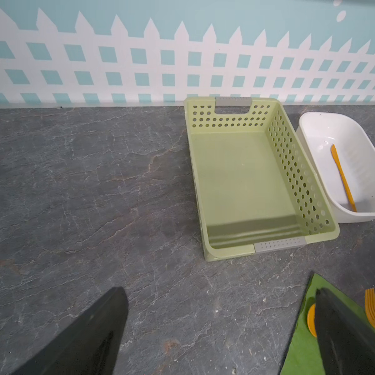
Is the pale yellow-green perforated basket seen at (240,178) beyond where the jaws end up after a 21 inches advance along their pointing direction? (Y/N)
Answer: N
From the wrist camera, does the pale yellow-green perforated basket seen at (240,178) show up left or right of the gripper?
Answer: Confirmed: right.
